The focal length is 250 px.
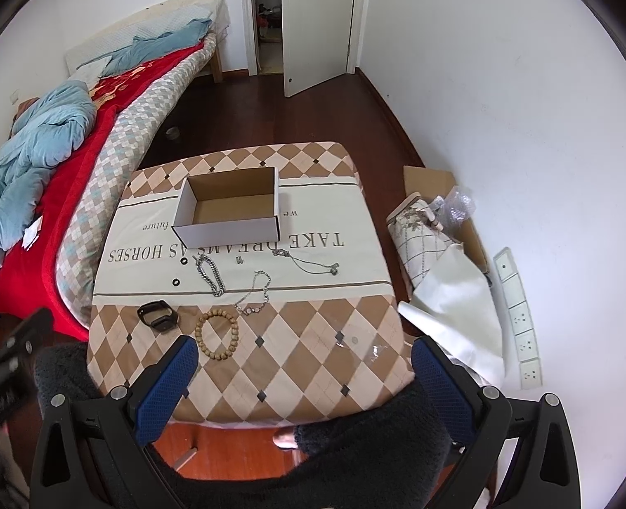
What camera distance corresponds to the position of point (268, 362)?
1.133 ft

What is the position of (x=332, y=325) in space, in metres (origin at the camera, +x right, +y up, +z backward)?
(0.031, -0.108, -0.379)

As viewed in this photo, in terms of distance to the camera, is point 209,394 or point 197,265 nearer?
point 209,394

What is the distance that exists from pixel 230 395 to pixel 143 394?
31.0cm

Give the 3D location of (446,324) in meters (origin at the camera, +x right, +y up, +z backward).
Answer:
(0.374, -0.191, -0.623)

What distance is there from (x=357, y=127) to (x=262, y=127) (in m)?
0.572

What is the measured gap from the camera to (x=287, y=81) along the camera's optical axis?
1437mm

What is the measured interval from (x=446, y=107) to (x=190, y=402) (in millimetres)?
1261

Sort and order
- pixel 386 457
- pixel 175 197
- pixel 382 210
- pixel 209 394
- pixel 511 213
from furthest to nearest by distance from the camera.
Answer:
pixel 382 210, pixel 511 213, pixel 175 197, pixel 209 394, pixel 386 457

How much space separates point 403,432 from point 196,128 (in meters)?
1.762

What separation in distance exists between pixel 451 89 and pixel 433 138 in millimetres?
273

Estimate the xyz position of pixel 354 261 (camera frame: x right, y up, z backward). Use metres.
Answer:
(0.072, -0.011, -0.436)

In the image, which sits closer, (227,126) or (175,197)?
(175,197)

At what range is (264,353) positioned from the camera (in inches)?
13.83

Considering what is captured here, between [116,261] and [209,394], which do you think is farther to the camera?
[116,261]

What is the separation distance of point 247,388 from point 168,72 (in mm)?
1417

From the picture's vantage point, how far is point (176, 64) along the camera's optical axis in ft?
3.105

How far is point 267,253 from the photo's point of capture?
1.428ft

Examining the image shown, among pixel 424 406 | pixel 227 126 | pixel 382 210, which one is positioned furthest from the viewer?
pixel 227 126

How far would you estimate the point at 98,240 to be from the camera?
0.473 metres

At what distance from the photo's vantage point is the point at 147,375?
0.068m

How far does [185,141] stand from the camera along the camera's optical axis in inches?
51.16

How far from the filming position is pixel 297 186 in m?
0.515
